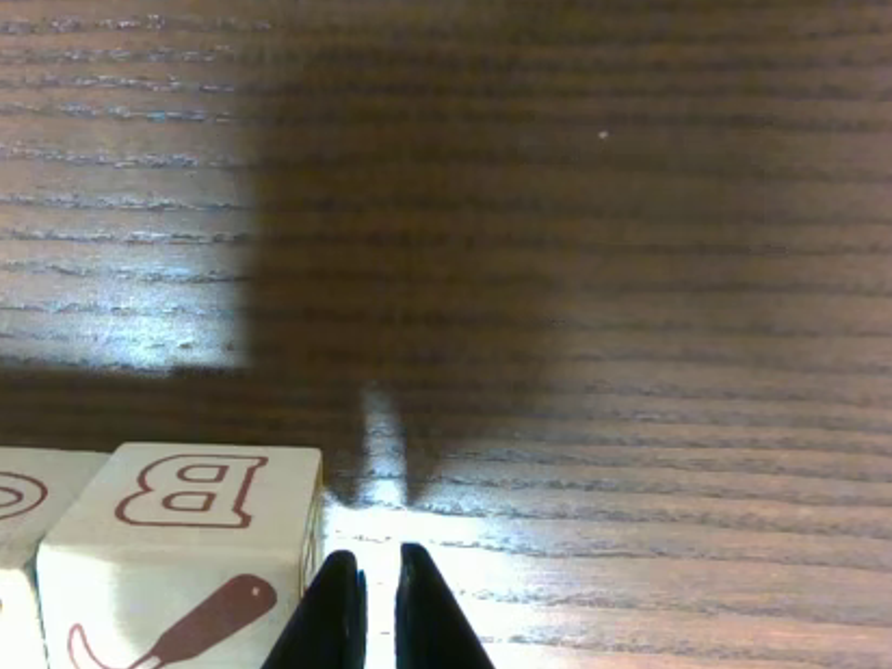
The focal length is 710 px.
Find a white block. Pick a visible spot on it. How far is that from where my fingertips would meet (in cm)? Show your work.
Where the fingertips would meet: pixel (364, 607), depth ≈ 9.5 cm
White block: pixel (178, 551), depth ≈ 7.9 cm
Forward = object depth - fingertip depth = 7.9 - 9.5 = -1.6 cm
Right of the fingertips ≈ -2.1 cm
Down from the fingertips ≈ -1.2 cm
Straight-line distance = sqrt(forward^2 + right^2 + down^2) = sqrt((-1.6)^2 + (-2.1)^2 + (-1.2)^2) = 2.9 cm
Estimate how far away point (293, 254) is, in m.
0.098
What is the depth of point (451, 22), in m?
0.088
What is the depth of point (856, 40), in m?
0.088
